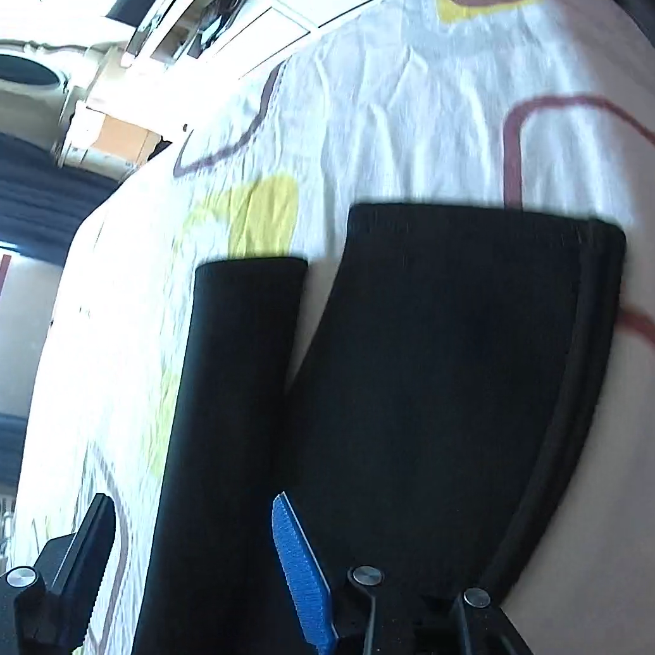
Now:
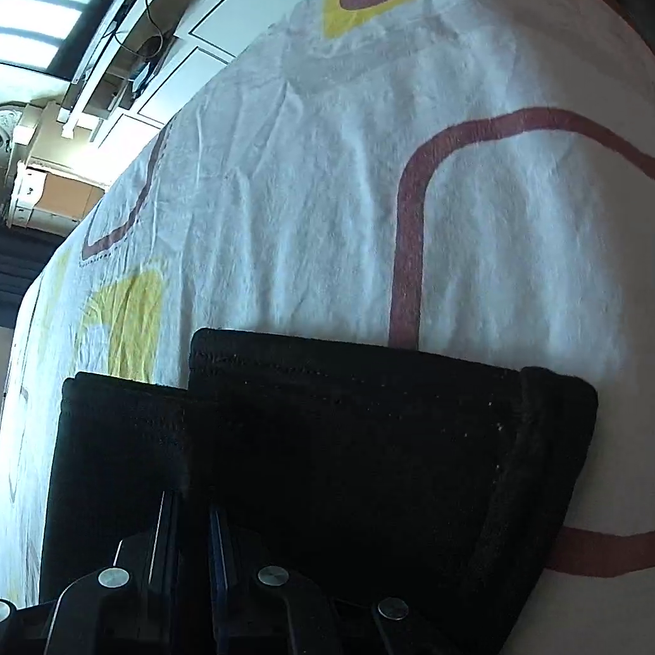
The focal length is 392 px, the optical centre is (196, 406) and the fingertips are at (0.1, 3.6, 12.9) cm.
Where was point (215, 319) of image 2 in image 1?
[362, 200]
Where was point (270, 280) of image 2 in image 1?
[410, 173]
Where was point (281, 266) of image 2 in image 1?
[419, 165]
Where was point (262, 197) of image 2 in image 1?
[397, 121]
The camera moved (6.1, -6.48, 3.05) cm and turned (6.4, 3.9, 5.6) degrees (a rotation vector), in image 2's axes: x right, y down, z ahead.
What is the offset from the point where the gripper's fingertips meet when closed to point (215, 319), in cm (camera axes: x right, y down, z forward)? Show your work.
Same point in image 1: (362, 200)
Lens distortion: too large to triangulate
Depth ~ 17.6 cm
Right of the camera = (x - centre x) * depth / focal length = (215 - 196) * 17.6 / 392 = 0.9 cm
Down from the camera = (y - centre y) * depth / focal length = (319 - 406) * 17.6 / 392 = -3.9 cm
From the fingertips = (right, down, depth) - fingertips = (0.9, -3.9, 17.6) - (0.1, 3.6, 12.9) = (0.8, -7.5, 4.7) cm
Between the fingers? no
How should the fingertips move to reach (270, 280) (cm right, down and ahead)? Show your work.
Same point in image 1: (410, 173)
Lens distortion: too large to triangulate
Depth ~ 14.5 cm
Right of the camera ~ 2.9 cm
Down from the camera ~ -4.9 cm
From the fingertips = (right, down, depth) - fingertips = (2.9, -4.9, 14.5) - (0.1, 3.6, 12.9) = (2.8, -8.5, 1.6) cm
Between the fingers? no
